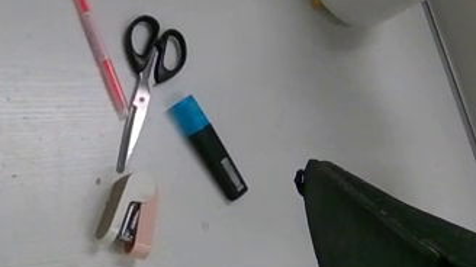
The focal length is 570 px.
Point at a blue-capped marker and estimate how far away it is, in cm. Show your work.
Pixel: (187, 115)
Edges: (179, 101), (242, 195)
Span in pixels = √((242 − 179)² + (195 − 101)²) = 113 px
Real span ≈ 10.4 cm
Distance from the camera = focal length × real span ÷ span in pixels = 570 × 10.4 ÷ 113 = 52.5 cm
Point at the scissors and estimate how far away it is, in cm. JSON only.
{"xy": [145, 58], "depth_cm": 52.8}
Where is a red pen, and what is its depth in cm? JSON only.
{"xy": [84, 10], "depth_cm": 51.3}
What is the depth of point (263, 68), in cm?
61.1
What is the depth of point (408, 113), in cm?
72.0
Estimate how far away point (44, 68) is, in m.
0.477
